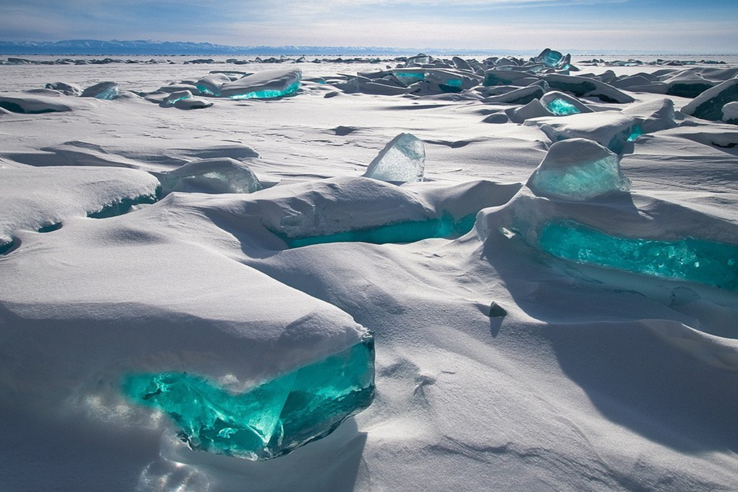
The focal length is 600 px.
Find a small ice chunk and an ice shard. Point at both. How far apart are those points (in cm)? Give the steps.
Small ice chunk: pixel (579, 171), depth ≈ 274.5 cm
Ice shard: pixel (672, 258), depth ≈ 246.5 cm
Gap in the image plane ≈ 44.8 cm
Depth gap = 274.5 − 246.5 = 28.0 cm
Total distance = √(gap in the image plane² + depth gap²) = √(44.8² + 28.0²) = 52.8 cm
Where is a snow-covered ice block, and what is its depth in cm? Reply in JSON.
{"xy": [159, 340], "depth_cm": 164.8}
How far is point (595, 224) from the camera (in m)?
2.530
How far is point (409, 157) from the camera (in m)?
3.714
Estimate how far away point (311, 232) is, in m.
2.705
